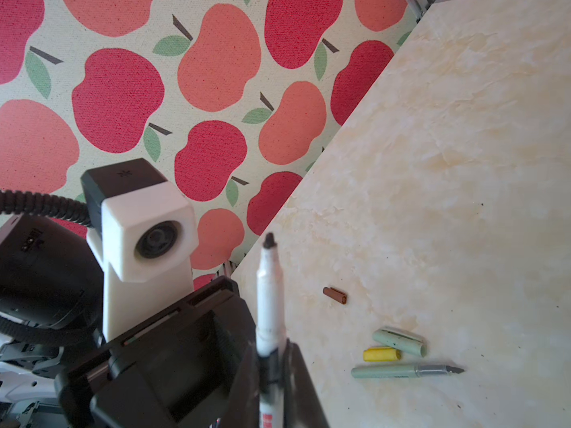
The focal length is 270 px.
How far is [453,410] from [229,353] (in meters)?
0.238

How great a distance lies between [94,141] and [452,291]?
2.054 ft

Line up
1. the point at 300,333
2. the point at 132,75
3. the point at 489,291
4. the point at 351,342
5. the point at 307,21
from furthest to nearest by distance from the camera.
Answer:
the point at 307,21
the point at 132,75
the point at 300,333
the point at 351,342
the point at 489,291

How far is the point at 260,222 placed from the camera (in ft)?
2.338

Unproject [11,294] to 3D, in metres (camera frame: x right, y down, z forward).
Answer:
(-0.156, 0.043, 0.147)

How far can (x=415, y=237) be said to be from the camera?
1.185 feet

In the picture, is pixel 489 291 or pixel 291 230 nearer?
pixel 489 291

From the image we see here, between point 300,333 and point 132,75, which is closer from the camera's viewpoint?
point 300,333

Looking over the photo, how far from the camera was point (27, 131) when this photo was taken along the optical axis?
463 millimetres

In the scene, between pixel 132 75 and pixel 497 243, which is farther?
pixel 132 75

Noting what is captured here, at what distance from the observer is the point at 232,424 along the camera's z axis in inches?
2.44

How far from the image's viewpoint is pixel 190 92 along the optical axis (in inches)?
20.56

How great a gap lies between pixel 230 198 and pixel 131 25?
36.8 centimetres

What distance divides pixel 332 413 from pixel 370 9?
2.254 feet

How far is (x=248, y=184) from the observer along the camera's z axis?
652 mm

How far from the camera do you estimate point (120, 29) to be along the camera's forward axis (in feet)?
1.455

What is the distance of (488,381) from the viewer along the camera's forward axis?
0.834ft

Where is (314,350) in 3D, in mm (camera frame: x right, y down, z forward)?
(41, 185, 402)

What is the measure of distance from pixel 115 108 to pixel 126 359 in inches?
20.16

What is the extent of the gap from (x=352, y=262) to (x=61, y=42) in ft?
1.924

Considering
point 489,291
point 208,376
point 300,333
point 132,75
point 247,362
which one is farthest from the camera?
point 132,75

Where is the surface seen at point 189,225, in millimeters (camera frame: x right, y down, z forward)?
(-44, 5, 120)

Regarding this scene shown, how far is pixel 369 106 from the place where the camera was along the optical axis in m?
0.551
